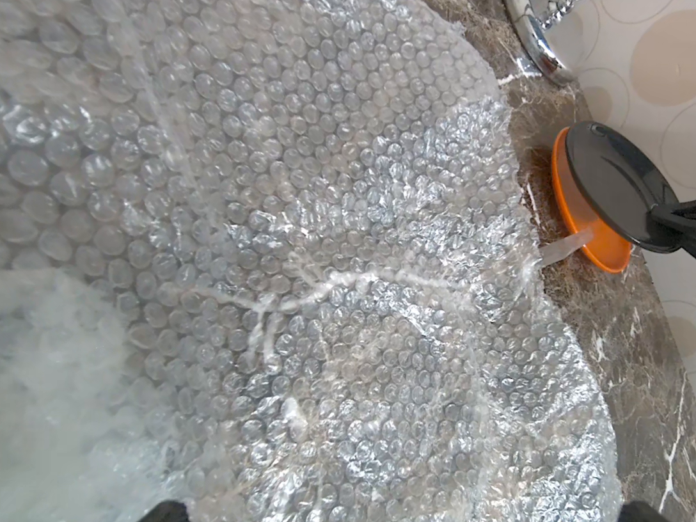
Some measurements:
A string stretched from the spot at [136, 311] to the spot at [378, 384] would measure 4.7in.
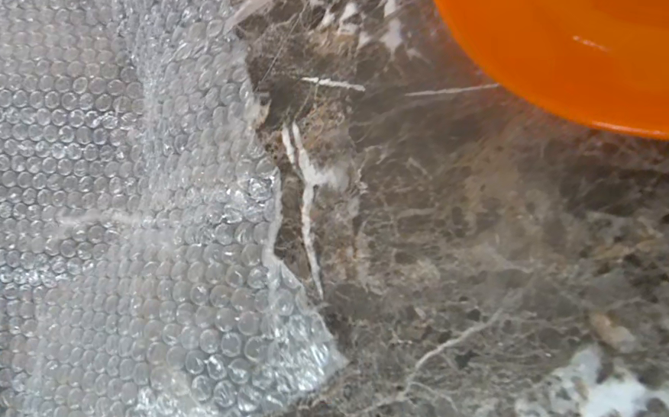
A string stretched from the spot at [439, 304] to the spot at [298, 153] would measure 3.2in.
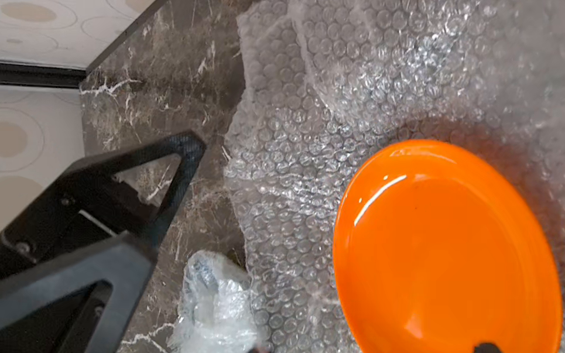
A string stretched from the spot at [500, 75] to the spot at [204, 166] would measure 13.2in.
